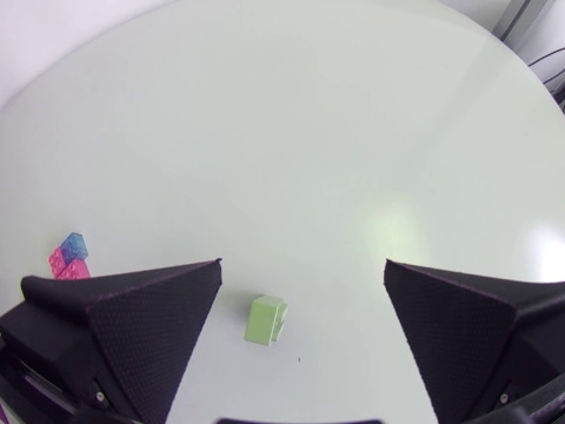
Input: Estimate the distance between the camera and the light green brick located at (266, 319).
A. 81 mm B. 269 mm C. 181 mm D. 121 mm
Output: C
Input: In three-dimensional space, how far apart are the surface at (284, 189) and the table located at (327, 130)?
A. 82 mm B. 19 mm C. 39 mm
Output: A
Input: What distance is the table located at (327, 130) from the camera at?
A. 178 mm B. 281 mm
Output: B
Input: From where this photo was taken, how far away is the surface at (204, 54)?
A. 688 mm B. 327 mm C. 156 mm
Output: B
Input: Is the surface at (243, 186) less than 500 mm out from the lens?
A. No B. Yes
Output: B
